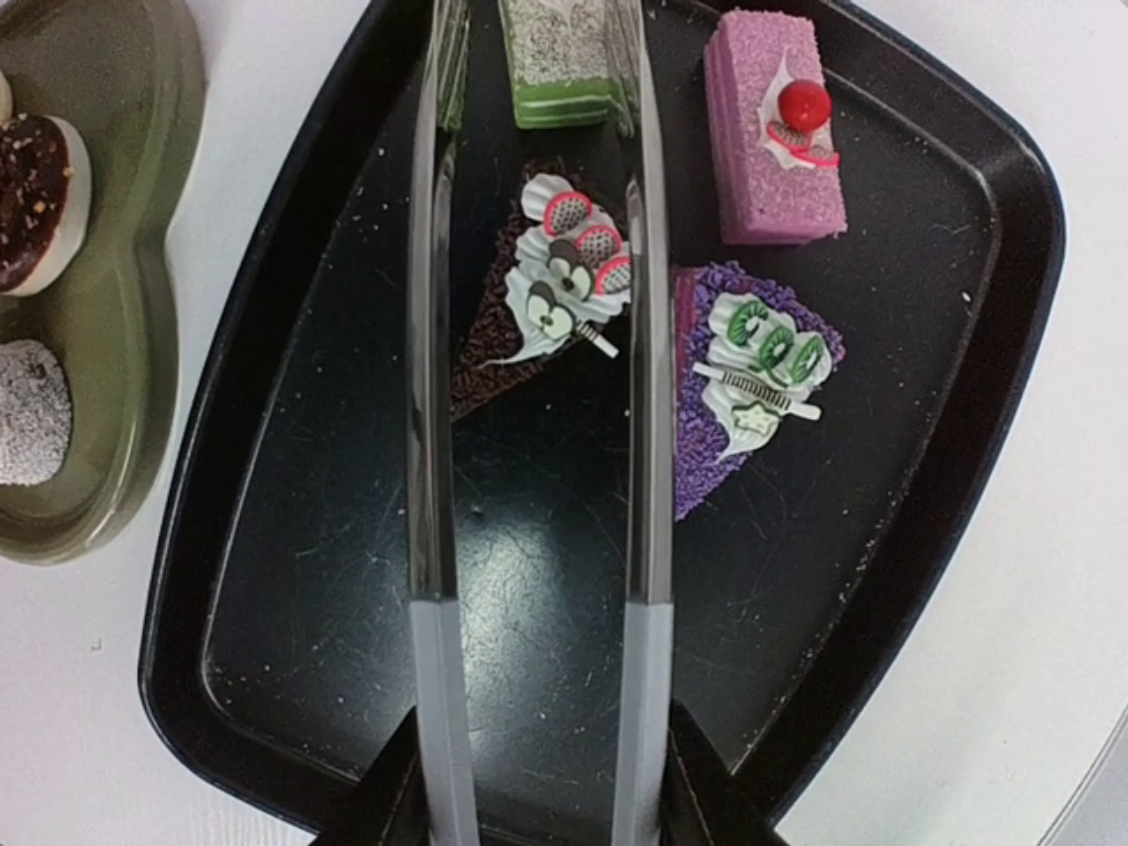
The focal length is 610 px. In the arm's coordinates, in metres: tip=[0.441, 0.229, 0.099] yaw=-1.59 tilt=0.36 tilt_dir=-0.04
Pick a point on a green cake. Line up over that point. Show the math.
Green cake: pixel (554, 36)
Where the gripper would land: (545, 554)
Error right in the picture ≈ 0.004 m
Error up in the picture ≈ 0.149 m
Picture right, in the arm's axes = (cos(yaw), sin(yaw)) = (cos(-1.59), sin(-1.59)) = (-0.019, -1.000)
Picture up, in the arm's axes = (-sin(yaw), cos(yaw)) = (1.000, -0.019)
Move = error right × picture right + error up × picture up = 0.004 × (-0.019, -1.000) + 0.149 × (1.000, -0.019) = (0.149, -0.007) m
Target = tip + move = (0.441, 0.229) + (0.149, -0.007) = (0.590, 0.222) m
Distance to move = √(0.149² + (-0.007)²) = 0.149 m
Lined up already (within 0.02 m)? 0.149 ≥ 0.02, so no
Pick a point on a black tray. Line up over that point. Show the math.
Black tray: pixel (275, 660)
Where the gripper would land: (545, 554)
Error right in the picture ≈ -0.101 m
Error up in the picture ≈ -0.043 m
Picture right, in the arm's axes = (cos(yaw), sin(yaw)) = (cos(-1.59), sin(-1.59)) = (-0.019, -1.000)
Picture up, in the arm's axes = (-sin(yaw), cos(yaw)) = (1.000, -0.019)
Move = error right × picture right + error up × picture up = -0.101 × (-0.019, -1.000) + (-0.043) × (1.000, -0.019) = (-0.041, 0.102) m
Target = tip + move = (0.441, 0.229) + (-0.041, 0.102) = (0.400, 0.331) m
Distance to move = √((-0.041)² + 0.102²) = 0.110 m
Lined up already (within 0.02 m)? 0.110 ≥ 0.02, so no
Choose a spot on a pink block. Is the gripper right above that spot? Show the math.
Pink block: pixel (772, 203)
Where the gripper would land: (545, 554)
Error right in the picture ≈ 0.061 m
Error up in the picture ≈ 0.103 m
Picture right, in the arm's axes = (cos(yaw), sin(yaw)) = (cos(-1.59), sin(-1.59)) = (-0.019, -1.000)
Picture up, in the arm's axes = (-sin(yaw), cos(yaw)) = (1.000, -0.019)
Move = error right × picture right + error up × picture up = 0.061 × (-0.019, -1.000) + 0.103 × (1.000, -0.019) = (0.102, -0.063) m
Target = tip + move = (0.441, 0.229) + (0.102, -0.063) = (0.543, 0.166) m
Distance to move = √(0.102² + (-0.063)²) = 0.120 m
Lined up (within 0.02 m)? 0.120 ≥ 0.02, so no
